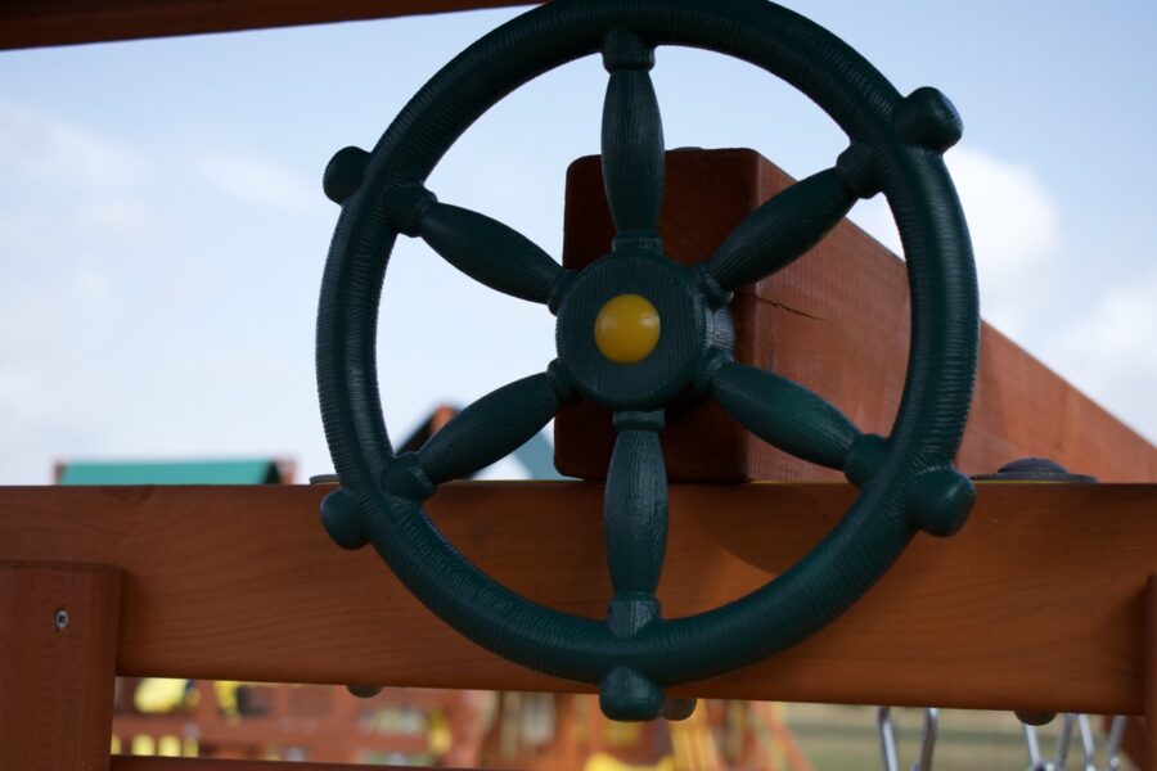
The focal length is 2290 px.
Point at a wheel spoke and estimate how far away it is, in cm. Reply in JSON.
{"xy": [631, 141], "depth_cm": 134.2}
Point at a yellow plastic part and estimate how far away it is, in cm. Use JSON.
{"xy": [627, 329], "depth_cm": 133.4}
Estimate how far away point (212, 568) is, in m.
1.578
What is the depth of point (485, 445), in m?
1.373
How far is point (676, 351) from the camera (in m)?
1.327
